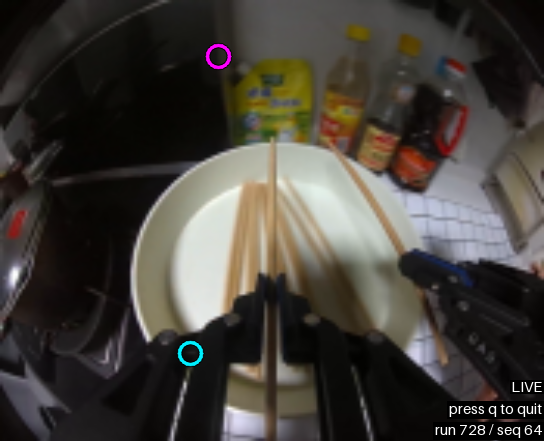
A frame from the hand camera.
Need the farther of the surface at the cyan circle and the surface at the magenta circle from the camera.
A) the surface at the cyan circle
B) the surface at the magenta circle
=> B
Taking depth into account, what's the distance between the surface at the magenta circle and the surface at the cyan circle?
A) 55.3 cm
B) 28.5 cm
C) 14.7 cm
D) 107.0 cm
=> B
